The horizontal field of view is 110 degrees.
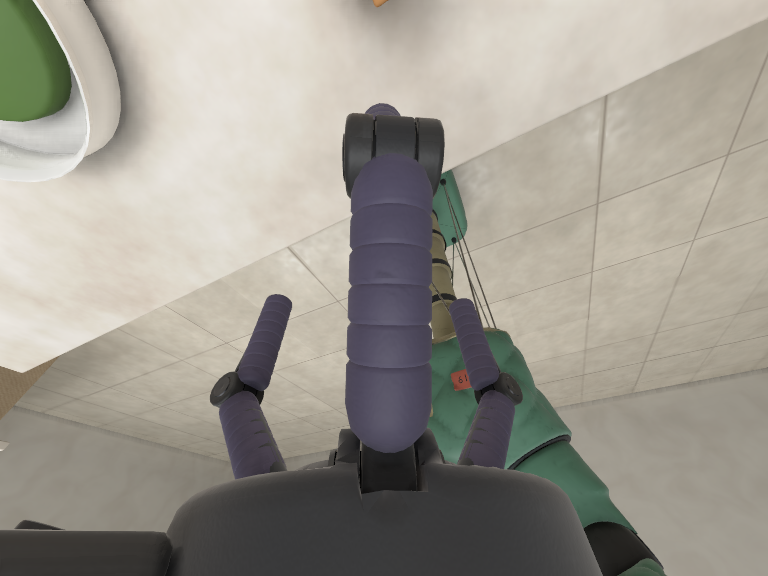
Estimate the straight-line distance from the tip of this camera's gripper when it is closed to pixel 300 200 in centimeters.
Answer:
47.2

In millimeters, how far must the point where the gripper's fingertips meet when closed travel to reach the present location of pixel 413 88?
417

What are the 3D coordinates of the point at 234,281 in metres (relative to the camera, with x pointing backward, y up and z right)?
(-1.931, 0.046, -1.069)

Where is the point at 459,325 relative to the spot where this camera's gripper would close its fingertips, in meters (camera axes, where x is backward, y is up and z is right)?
(-0.008, -0.032, 0.043)

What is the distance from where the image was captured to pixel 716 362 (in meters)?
3.02

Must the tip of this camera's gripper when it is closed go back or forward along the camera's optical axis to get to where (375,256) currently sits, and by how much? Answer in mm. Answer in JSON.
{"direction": "back", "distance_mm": 91}

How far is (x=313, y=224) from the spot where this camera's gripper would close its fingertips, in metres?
0.49

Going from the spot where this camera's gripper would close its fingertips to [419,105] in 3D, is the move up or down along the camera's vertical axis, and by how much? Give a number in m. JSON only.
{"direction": "up", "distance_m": 0.281}

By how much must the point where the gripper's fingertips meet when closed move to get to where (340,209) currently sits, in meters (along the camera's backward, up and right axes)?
(-0.429, 0.150, -0.085)

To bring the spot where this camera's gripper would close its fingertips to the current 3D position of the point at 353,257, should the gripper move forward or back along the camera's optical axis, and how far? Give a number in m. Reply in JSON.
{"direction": "back", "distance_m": 0.088}

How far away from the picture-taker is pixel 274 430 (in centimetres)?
411.2

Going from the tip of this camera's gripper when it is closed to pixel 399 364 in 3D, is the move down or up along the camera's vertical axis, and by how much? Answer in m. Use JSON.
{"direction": "down", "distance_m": 0.023}

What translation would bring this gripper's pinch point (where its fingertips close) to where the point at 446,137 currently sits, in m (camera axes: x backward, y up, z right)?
(-0.339, 0.249, 0.113)

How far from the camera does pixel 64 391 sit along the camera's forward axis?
302.1 centimetres

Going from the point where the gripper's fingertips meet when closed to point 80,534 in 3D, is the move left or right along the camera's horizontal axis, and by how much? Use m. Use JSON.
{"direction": "left", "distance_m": 0.031}

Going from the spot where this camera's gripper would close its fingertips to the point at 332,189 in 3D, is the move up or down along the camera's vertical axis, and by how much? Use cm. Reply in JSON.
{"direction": "up", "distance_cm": 18.0}

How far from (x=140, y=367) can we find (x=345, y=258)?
2.56 m

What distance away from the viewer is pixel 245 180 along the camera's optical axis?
51.1cm

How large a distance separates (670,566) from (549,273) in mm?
3248

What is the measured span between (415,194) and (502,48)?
50.8cm
